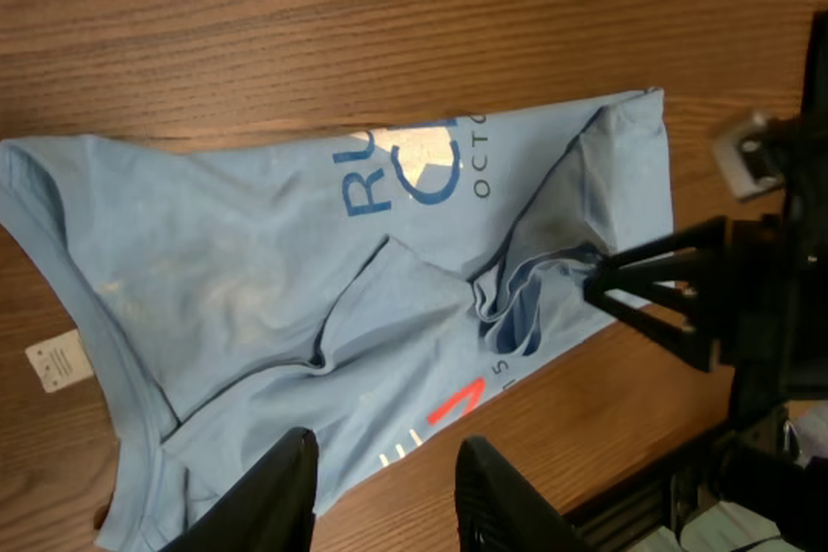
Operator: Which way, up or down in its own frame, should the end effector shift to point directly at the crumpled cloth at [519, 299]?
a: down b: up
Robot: a
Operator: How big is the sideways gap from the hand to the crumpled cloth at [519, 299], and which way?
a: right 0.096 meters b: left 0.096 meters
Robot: a
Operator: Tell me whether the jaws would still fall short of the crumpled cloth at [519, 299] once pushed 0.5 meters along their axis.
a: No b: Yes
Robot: a
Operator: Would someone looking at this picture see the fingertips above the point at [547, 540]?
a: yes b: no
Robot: a
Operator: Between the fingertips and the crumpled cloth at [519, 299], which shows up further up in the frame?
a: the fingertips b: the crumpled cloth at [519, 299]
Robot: b
